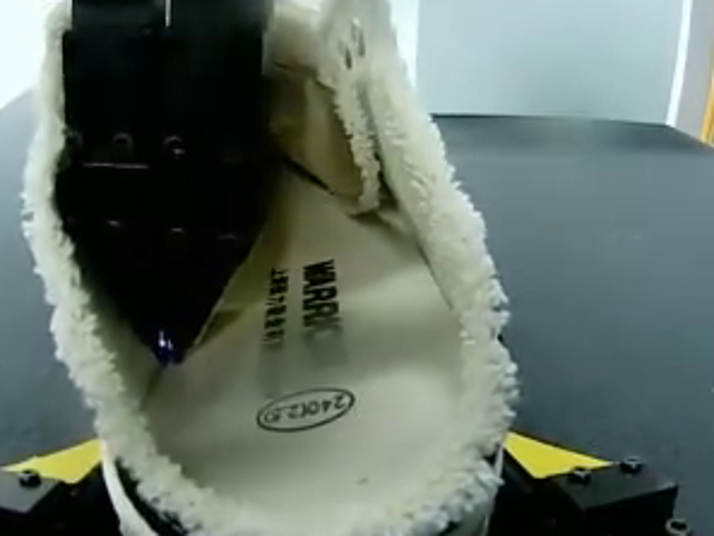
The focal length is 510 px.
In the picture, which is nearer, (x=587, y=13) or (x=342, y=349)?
(x=342, y=349)

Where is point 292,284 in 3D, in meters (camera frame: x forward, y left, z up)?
(0.128, 0.017, -0.004)

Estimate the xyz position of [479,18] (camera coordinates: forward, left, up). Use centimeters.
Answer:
(34.0, -9.6, 18.7)

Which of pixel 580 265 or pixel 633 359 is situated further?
pixel 580 265

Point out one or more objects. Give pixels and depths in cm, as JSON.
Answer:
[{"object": "insole", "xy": [330, 366], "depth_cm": 10.1}]

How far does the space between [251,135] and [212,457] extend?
0.059 m

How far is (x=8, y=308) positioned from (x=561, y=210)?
25.3cm

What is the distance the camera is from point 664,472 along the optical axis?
0.356ft

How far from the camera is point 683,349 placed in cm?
15.1

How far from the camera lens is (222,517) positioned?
0.059 meters

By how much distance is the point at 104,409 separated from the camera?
0.071 metres

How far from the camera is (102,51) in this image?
8.0 centimetres

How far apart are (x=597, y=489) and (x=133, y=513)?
73mm

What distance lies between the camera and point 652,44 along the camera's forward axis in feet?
1.267

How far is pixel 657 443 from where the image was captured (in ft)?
0.384

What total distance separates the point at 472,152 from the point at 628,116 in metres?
0.237

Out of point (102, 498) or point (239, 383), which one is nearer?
point (102, 498)

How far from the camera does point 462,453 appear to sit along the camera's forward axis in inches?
2.62
